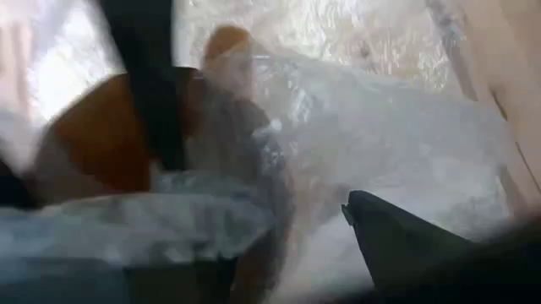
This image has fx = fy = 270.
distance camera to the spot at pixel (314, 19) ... 18.6 centimetres
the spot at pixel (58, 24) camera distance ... 20.2 centimetres
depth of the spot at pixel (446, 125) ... 16.8 centimetres
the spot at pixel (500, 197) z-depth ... 16.1 centimetres
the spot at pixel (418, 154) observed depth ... 16.6 centimetres
